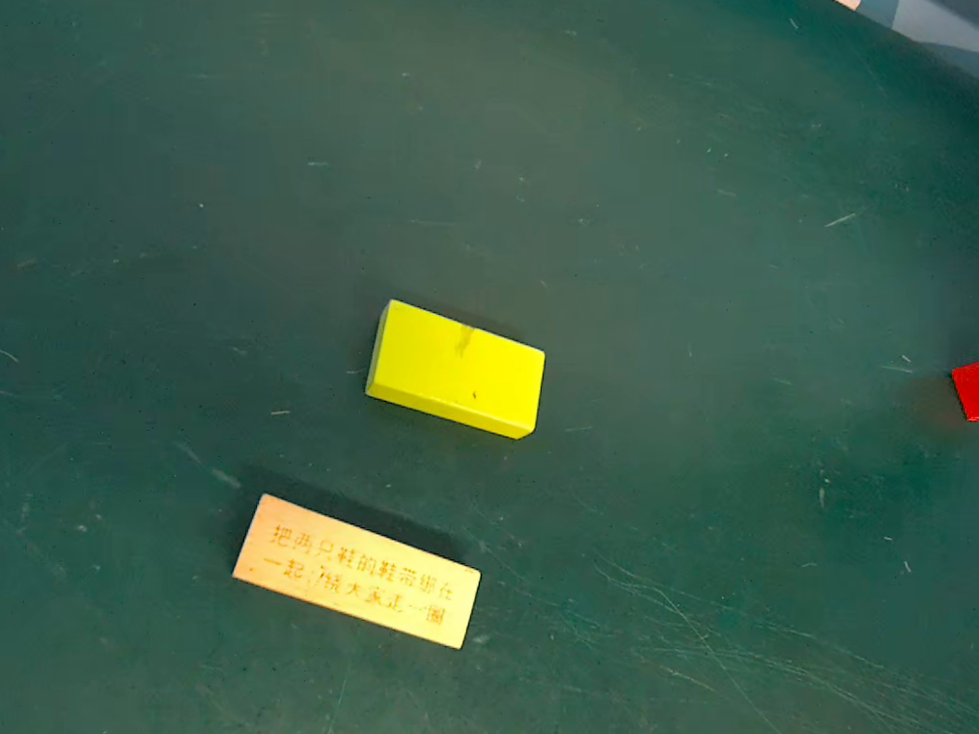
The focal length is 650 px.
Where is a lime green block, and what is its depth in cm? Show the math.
Location: (456, 370)
Edges: (375, 345), (539, 396)
Size in pixels = sqrt((539 - 375)^2 + (396 - 345)^2) = 172 px
Actual size: about 5.9 cm
Distance = focal length * actual size / size in pixels = 650 * 5.9 / 172 = 22.3 cm
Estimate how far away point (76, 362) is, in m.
0.197
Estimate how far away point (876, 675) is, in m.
0.276
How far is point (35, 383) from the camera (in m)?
0.193
